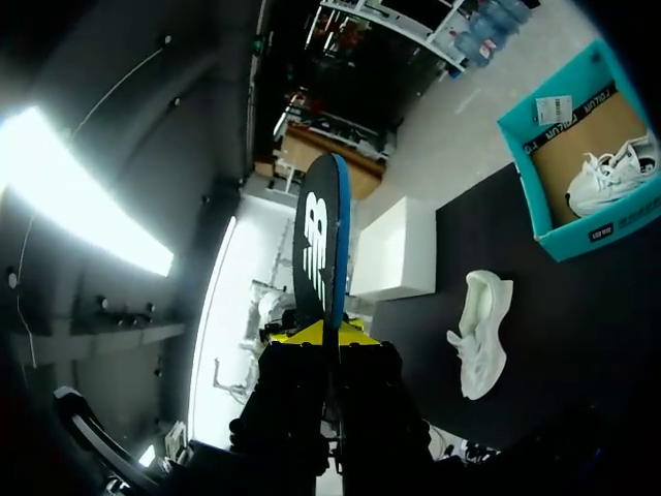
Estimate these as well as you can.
[request] Nearer to camera: the shoe seen at (x=480, y=331), or point (x=428, y=297)?
[A] point (x=428, y=297) [B] the shoe seen at (x=480, y=331)
[reply] B
[request] Point (x=244, y=279) is how far from the camera?
[A] 4.5 metres [B] 19.9 metres [C] 9.5 metres
[reply] A
[request] Give me the range from the camera to point (x=490, y=364).
[A] 0.3 metres [B] 0.6 metres
[reply] A
[request] Does point (x=196, y=370) lie beyond 8 metres of the camera?
[A] Yes [B] No
[reply] B
[request] With point (x=432, y=383) as zero, what's the depth of point (x=440, y=156)?
[A] 1.5 metres [B] 6.9 metres [C] 4.2 metres [D] 2.5 metres
[reply] A
[request] Kindly provide the distance between the shoe seen at (x=480, y=331) and point (x=196, y=370).
[A] 2.9 metres [B] 5.4 metres [C] 9.9 metres
[reply] B
